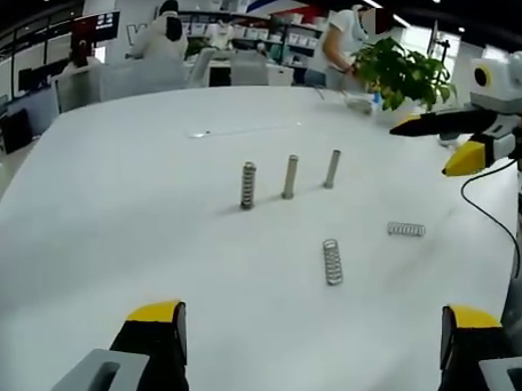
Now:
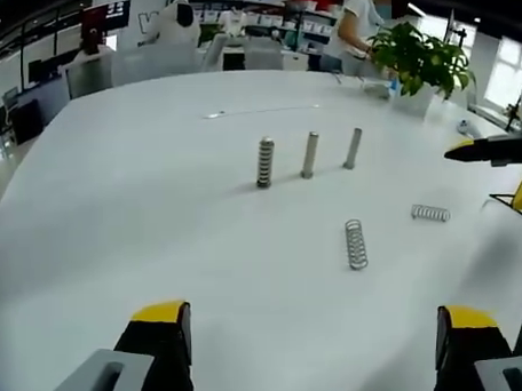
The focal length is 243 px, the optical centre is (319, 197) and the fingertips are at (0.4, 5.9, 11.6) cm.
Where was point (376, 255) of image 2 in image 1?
[353, 272]
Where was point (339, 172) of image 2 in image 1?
[319, 191]
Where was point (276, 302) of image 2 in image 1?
[261, 318]
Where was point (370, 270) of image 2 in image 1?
[347, 287]
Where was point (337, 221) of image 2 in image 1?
[316, 240]
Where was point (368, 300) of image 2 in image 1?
[345, 315]
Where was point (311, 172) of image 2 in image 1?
[292, 193]
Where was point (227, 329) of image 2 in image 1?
[218, 342]
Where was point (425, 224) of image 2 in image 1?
[401, 240]
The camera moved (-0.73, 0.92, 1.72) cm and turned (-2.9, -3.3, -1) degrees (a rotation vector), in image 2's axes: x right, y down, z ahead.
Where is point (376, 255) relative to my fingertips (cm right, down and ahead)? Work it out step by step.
In image 1: (353, 272)
Lens distortion: too large to triangulate
Estimated depth ≈ 21.9 cm
Right of the camera ≈ 5.4 cm
Down from the camera ≈ 5.5 cm
From the fingertips = (right, down, depth) − fingertips = (5.4, 5.5, 21.9) − (0.4, 5.9, 11.6) = (5.0, -0.4, 10.3) cm
Between the fingers? no
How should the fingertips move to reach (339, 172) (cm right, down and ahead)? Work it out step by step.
In image 1: (319, 191)
Lens distortion: small
Without the rotation = (319, 191) rotated by (2.9, 3.3, 1) degrees = (333, 179)
Shift in y = 179 − 172 = 7 px, too small to triangulate
Estimated depth ≈ 33.4 cm
Right of the camera = (x − centre x) × depth ÷ focal length = (339 − 319) × 33.4 ÷ 243 = 2.7 cm
Down from the camera = (y − centre y) × depth ÷ focal length = (172 − 197) × 33.4 ÷ 243 = -3.4 cm
From the fingertips = (right, down, depth) − fingertips = (2.7, -3.4, 33.4) − (0.4, 5.9, 11.6) = (2.3, -9.3, 21.8) cm
Between the fingers? no
